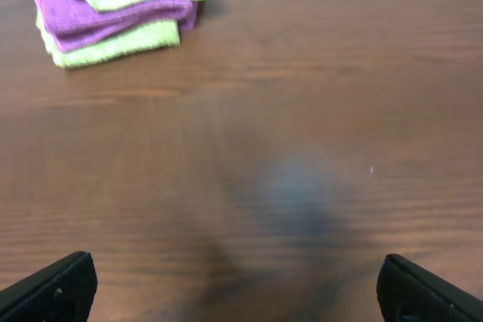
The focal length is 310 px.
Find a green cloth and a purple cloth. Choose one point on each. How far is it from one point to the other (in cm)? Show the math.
Green cloth: pixel (153, 35), depth ~ 33.7 cm
Purple cloth: pixel (77, 25), depth ~ 31.0 cm
Offset across the image ~ 7.1 cm
Depth offset = 33.7 - 31.0 = 2.7 cm
Total distance = sqrt(offset across the image**2 + depth offset**2) = sqrt(7.1**2 + 2.7**2) = 7.6 cm
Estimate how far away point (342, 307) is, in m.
0.186
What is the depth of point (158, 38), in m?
0.341
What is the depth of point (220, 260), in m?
0.208
